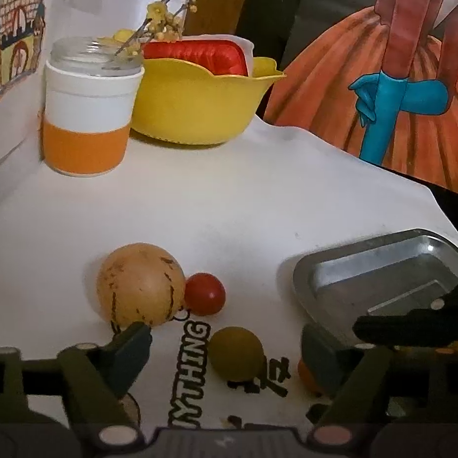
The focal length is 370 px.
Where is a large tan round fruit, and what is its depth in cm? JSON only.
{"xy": [141, 282], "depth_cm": 17.3}
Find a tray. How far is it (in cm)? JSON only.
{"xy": [396, 273], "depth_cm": 29.1}
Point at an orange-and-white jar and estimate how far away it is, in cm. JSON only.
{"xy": [92, 86], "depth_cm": 24.3}
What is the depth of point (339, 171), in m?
0.455
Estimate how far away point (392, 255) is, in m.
0.298
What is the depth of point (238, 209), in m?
0.318
